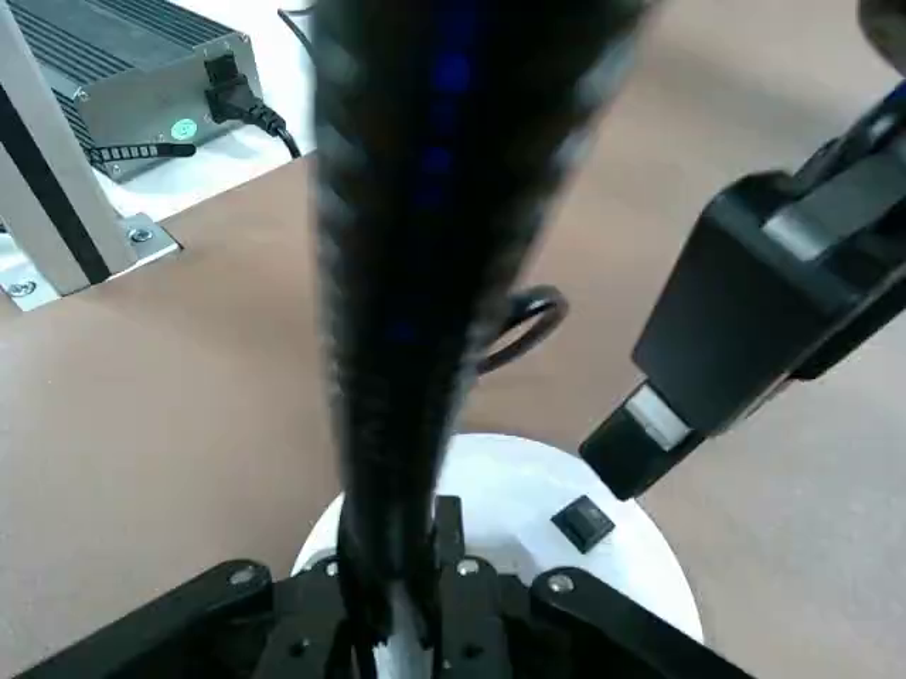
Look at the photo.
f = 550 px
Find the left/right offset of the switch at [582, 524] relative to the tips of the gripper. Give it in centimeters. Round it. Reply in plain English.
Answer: The lateral shift required before the jaws line up with the switch at [582, 524] is 5 cm right.
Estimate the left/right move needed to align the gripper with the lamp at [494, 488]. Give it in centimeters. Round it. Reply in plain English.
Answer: The TCP must translate sideways to align with the lamp at [494, 488], by 2 cm right.
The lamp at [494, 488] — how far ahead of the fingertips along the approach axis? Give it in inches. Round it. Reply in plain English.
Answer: The along-axis distance from the fingertips to the lamp at [494, 488] works out to 2 in.
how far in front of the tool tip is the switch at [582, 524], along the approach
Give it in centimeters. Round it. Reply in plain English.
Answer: The approach-axis offset between the TCP and the switch at [582, 524] is 4 cm.
